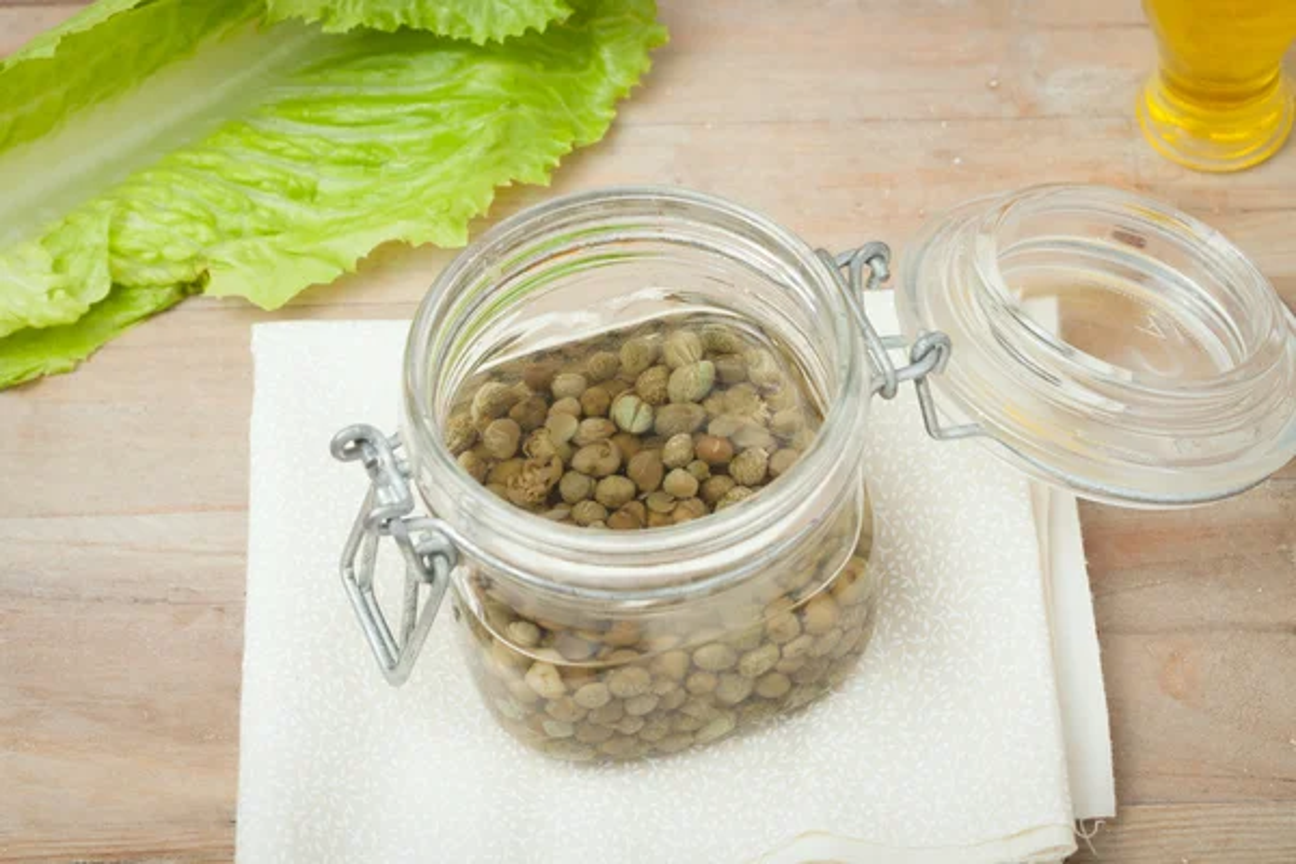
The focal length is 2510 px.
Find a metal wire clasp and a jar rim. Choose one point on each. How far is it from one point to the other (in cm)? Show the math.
Metal wire clasp: pixel (407, 538), depth ~ 49.2 cm
Jar rim: pixel (649, 541), depth ~ 46.9 cm
Difference in the image plane ~ 4.7 cm
Depth difference = 49.2 - 46.9 = 2.3 cm
Total distance = sqrt(difference in the image plane**2 + depth difference**2) = sqrt(4.7**2 + 2.3**2) = 5.2 cm
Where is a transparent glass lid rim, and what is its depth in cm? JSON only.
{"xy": [1130, 411], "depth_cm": 53.6}
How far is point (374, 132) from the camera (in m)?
0.662
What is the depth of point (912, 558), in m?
0.569
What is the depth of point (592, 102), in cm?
66.4
